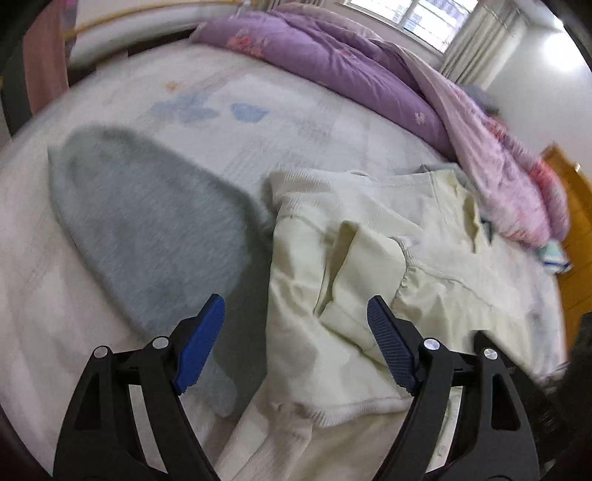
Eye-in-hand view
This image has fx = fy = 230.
Relative to the camera, the spot at pixel (438, 249) sits at a depth of 242 mm.
Measured from the camera, the closer of the spot at pixel (222, 395) and the spot at pixel (425, 226) is the spot at pixel (222, 395).
Along the optical axis, the spot at pixel (238, 115) is offset behind the spot at pixel (451, 243) by 42 mm.
The photo places the spot at pixel (365, 294) at a depth of 182 mm.
